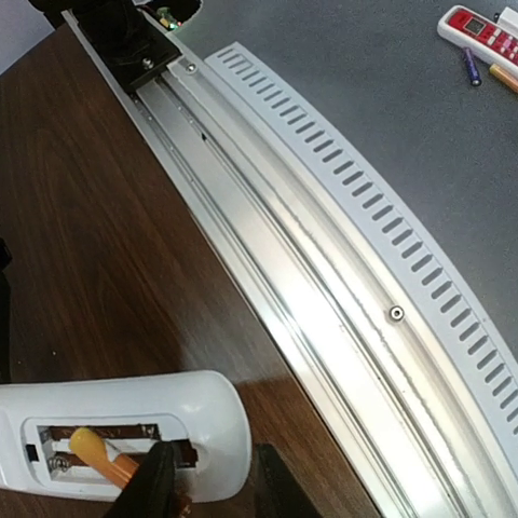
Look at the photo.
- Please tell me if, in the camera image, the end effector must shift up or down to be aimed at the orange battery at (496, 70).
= up
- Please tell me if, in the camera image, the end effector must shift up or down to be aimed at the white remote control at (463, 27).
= up
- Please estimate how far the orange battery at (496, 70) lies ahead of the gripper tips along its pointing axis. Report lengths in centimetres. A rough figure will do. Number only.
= 21
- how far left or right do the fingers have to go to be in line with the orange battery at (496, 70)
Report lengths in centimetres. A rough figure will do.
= 25 right
